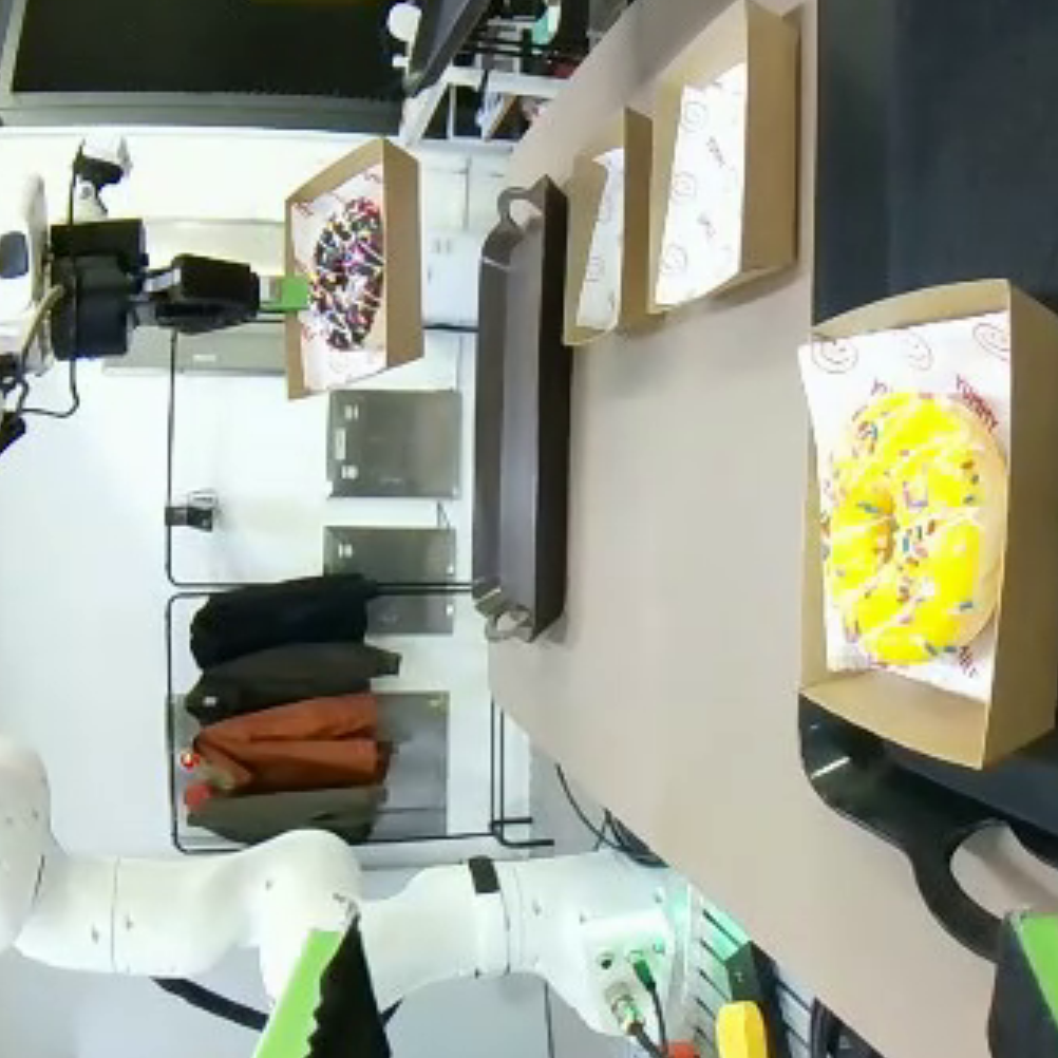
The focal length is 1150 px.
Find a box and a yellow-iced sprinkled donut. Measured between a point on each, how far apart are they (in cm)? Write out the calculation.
Box: pixel (961, 730), depth ≈ 35.3 cm
Yellow-iced sprinkled donut: pixel (920, 473), depth ≈ 36.2 cm
Difference in the image plane ≈ 8.3 cm
Depth difference = 36.2 - 35.3 = 0.9 cm
Distance = sqrt(difference in the image plane^2 + depth difference^2) = sqrt(8.3^2 + 0.9^2) = 8.3 cm
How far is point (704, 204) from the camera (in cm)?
60.7
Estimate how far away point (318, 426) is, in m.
4.106
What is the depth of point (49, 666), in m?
3.798
